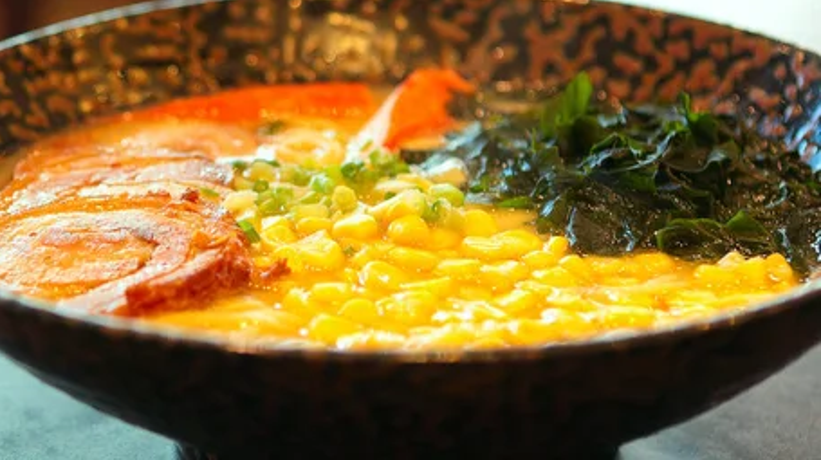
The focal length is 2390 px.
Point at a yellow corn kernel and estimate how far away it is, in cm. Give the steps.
Pixel: (500, 246)
Opposite edges: (461, 248), (540, 242)
Span in pixels = √((540 - 461)² + (248 - 242)²) = 79 px
Physical span ≈ 1.6 cm
Depth = focal length · physical span / span in pixels = 2390 · 1.6 / 79 = 48.4 cm
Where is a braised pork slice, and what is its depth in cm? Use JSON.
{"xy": [118, 219], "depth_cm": 47.3}
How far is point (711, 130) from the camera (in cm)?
50.3
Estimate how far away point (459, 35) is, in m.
0.582
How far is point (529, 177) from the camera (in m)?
0.512
